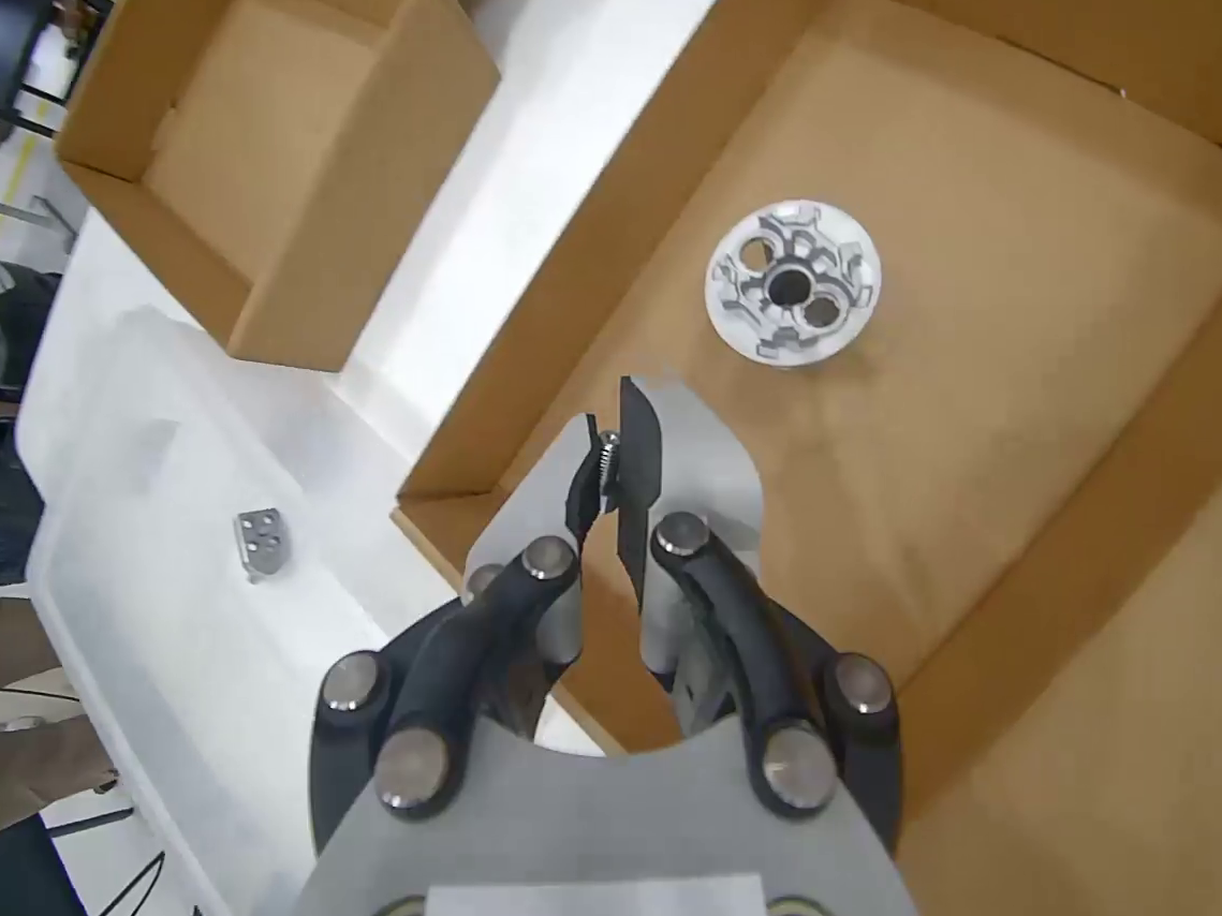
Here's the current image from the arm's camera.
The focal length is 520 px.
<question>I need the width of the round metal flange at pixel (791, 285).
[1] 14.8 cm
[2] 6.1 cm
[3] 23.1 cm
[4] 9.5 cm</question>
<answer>2</answer>
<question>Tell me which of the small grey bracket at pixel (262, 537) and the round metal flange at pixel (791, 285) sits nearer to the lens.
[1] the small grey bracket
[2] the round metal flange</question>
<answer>2</answer>
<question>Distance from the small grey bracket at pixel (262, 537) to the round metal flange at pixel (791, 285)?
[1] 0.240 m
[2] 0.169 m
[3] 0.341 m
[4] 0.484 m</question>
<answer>3</answer>
